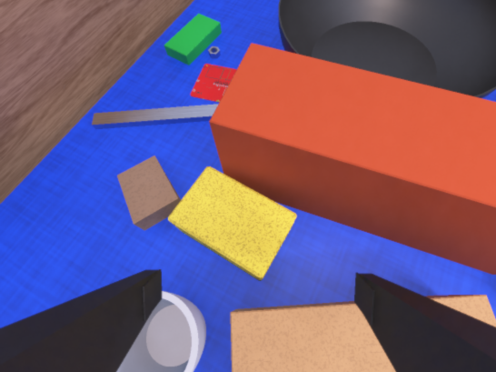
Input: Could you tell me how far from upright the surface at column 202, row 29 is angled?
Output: 90 deg.
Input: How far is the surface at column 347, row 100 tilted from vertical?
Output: 90 deg.
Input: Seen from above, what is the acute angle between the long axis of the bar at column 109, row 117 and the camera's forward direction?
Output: 89 deg.
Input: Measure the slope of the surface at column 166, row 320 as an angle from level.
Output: 0 deg.
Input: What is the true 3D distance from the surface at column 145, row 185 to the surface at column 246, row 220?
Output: 11.1 cm.
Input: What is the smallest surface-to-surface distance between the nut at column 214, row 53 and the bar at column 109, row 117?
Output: 8.0 cm.
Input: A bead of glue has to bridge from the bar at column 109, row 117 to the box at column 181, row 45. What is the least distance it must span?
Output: 7.0 cm.
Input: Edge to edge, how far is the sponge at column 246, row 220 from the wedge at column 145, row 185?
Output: 1.1 cm.
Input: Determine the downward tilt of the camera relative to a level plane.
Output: 65 deg.
